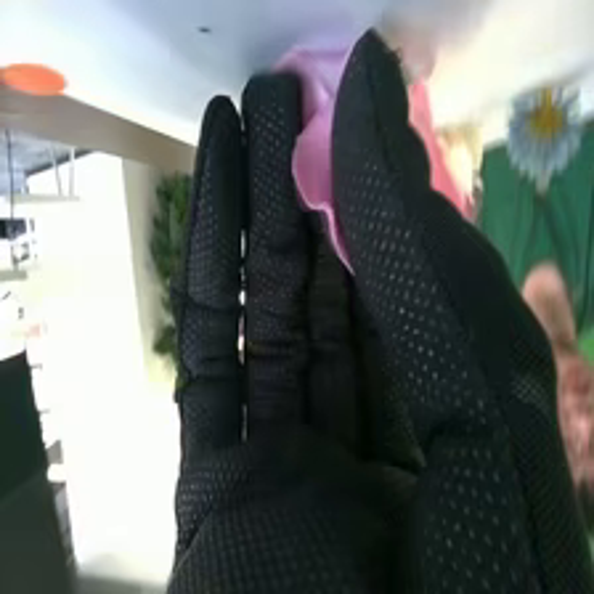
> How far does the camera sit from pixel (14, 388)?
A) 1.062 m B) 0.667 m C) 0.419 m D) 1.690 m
B
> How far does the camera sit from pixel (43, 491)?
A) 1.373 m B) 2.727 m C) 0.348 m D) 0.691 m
D
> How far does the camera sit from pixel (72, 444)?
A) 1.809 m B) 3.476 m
B
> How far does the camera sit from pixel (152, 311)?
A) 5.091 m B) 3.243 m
B
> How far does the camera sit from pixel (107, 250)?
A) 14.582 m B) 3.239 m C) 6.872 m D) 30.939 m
B
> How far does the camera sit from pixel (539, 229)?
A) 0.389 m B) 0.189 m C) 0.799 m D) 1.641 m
C
